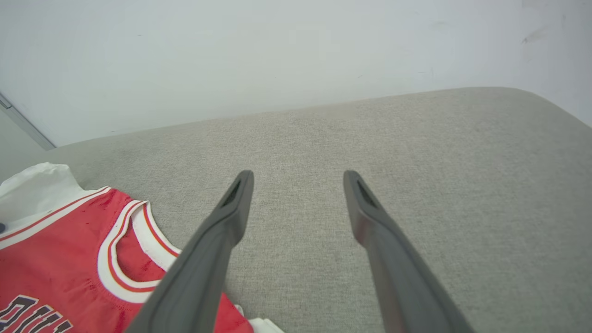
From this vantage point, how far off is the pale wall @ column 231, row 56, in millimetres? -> 515 millimetres
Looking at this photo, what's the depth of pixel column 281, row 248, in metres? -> 0.202 metres
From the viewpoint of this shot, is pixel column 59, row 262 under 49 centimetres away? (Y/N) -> Y
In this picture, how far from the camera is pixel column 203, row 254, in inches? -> 2.6 inches
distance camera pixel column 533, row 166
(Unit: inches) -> 8.8 inches
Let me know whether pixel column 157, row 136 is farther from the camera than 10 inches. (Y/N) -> Y
